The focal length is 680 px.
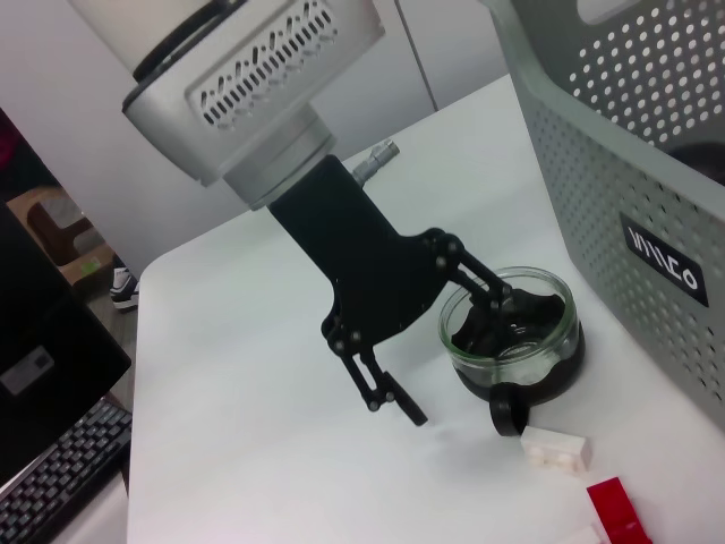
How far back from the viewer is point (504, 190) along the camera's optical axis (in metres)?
0.547

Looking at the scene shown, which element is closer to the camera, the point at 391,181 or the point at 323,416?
the point at 323,416

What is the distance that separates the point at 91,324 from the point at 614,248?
56.6 cm

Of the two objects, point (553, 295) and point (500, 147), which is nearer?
point (553, 295)

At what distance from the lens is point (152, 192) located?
28.66 inches

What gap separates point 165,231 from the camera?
756 mm

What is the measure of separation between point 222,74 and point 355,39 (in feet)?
0.161

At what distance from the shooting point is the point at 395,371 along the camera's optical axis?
440 millimetres

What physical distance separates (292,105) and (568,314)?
190mm

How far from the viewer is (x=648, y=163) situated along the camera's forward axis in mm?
248

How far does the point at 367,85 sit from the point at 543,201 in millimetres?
285

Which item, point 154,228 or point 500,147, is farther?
point 154,228

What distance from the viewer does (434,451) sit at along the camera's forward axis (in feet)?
1.248

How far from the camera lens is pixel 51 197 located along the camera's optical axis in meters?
2.218

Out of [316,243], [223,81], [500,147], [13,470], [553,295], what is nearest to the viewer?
[223,81]

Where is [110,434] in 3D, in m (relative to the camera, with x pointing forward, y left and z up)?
(0.806, 0.301, -0.184)

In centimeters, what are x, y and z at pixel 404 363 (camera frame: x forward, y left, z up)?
(44.3, -2.3, -5.6)

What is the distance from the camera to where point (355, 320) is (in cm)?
32.5

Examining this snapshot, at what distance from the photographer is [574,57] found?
0.414 metres

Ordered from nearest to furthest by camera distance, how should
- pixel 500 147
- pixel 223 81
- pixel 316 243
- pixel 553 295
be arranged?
1. pixel 223 81
2. pixel 316 243
3. pixel 553 295
4. pixel 500 147

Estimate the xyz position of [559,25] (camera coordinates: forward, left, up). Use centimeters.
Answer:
(40.1, -11.0, 14.5)

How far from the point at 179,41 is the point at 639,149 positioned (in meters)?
0.170

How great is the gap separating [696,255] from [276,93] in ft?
0.533
